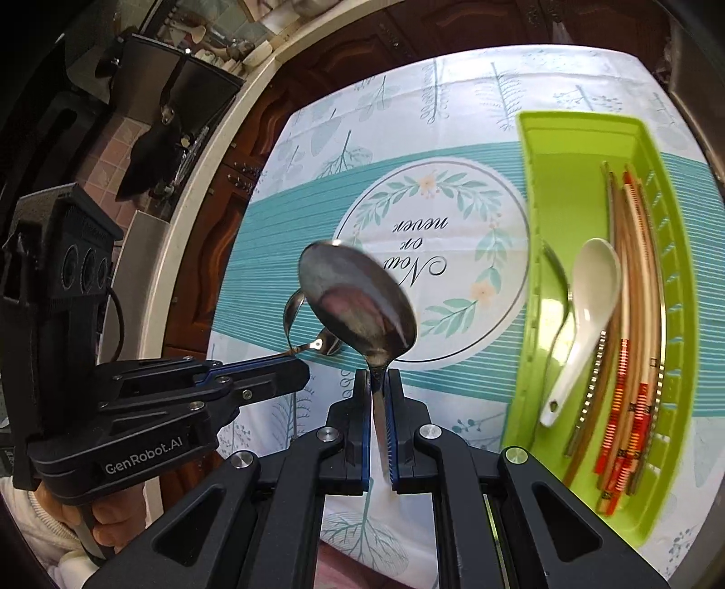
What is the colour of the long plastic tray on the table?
Lime green
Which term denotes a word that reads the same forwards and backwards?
Palindrome
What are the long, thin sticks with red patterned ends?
Chopsticks
Report the point-to-point distance between the large steel spoon at x=358, y=304 and the white ceramic spoon at x=585, y=308. Use meters. Digits only.
0.149
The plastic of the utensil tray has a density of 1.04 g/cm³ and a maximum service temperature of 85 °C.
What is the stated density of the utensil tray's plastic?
1.04 g/cm³
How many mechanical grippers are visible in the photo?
Two
